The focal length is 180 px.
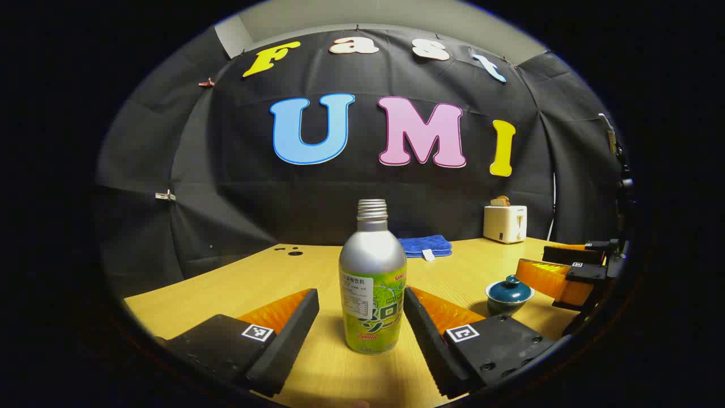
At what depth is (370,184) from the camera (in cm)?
62.6

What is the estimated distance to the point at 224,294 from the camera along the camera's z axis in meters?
0.270

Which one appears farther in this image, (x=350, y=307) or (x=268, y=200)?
(x=268, y=200)

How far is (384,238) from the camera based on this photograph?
0.160m

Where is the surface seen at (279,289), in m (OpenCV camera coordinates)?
(-0.187, 0.211, 0.347)

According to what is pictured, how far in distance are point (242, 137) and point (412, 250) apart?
0.793 m

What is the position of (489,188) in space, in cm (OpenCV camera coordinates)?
(56.6, -9.9, 65.5)

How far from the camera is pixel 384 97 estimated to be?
21.91 inches

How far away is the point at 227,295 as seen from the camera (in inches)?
10.64

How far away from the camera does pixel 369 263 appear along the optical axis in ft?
0.474

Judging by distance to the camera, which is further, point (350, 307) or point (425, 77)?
point (425, 77)

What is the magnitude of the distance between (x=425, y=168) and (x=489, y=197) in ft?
1.165

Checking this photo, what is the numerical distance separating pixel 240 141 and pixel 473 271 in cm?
93.5

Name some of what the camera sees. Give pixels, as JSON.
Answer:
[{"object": "silver water bottle", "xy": [371, 283]}]

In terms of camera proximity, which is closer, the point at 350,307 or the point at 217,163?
the point at 350,307

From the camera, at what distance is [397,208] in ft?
2.133

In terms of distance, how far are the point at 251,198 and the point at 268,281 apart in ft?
1.276

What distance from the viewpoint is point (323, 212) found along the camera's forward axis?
645 mm
